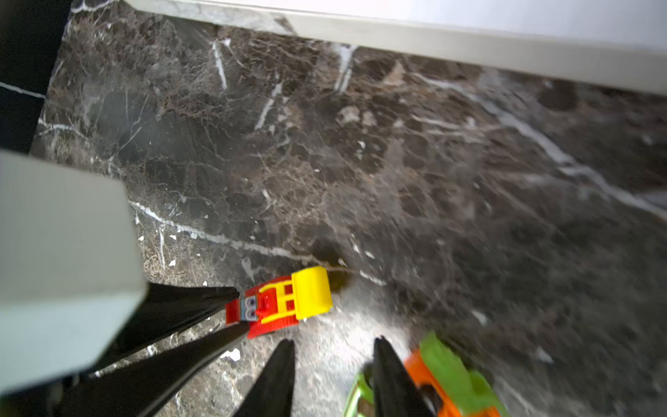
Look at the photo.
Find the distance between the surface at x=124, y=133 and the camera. approximately 26.7 cm
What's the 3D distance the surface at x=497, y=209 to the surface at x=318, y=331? approximately 12.8 cm
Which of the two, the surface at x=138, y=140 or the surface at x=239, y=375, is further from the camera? the surface at x=138, y=140
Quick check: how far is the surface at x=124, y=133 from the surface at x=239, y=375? approximately 27.5 cm
